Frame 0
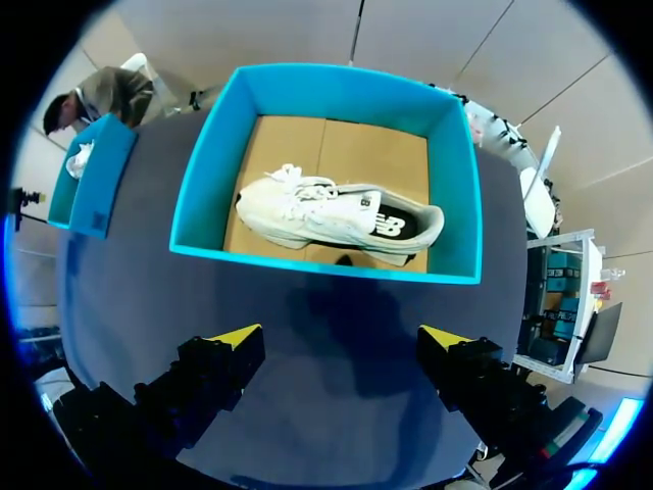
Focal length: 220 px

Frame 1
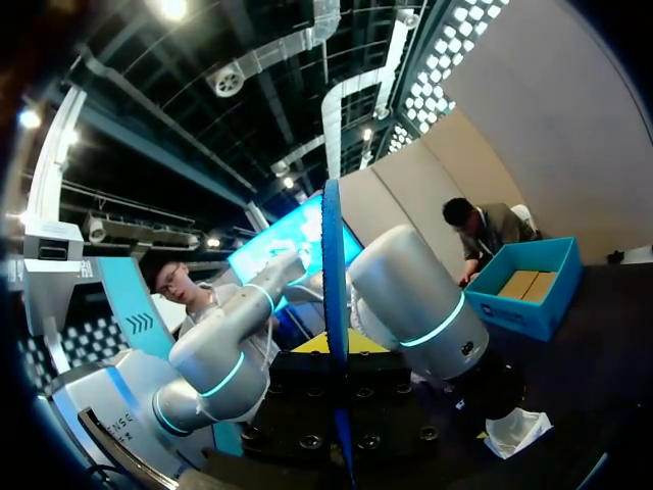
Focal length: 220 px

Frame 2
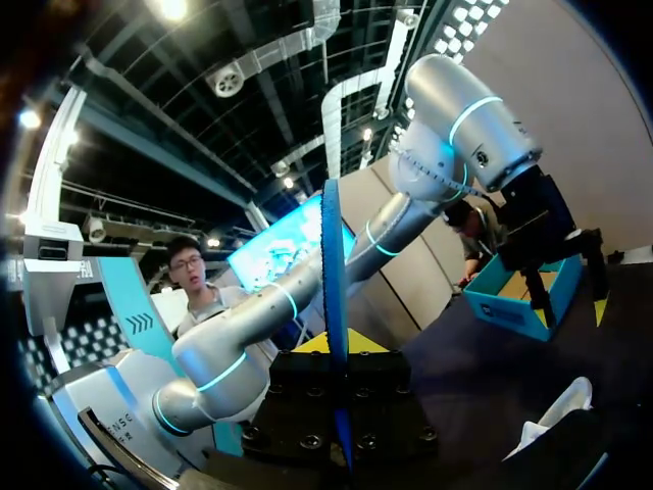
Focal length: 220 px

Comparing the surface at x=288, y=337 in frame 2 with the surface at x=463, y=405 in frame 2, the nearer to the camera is the surface at x=463, y=405 in frame 2.
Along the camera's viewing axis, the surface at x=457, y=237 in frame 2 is 2.227 metres out.
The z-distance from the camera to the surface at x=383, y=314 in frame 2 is 1.931 metres.
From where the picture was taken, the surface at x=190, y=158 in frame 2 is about 4.159 metres away.
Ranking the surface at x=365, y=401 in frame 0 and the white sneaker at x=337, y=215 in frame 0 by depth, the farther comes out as the surface at x=365, y=401 in frame 0.
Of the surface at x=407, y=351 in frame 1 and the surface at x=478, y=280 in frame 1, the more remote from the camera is the surface at x=478, y=280 in frame 1.
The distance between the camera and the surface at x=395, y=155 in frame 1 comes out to 2.237 metres.
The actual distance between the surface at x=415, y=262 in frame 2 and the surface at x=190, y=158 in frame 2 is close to 5.660 metres.
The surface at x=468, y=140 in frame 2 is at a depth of 0.180 metres.
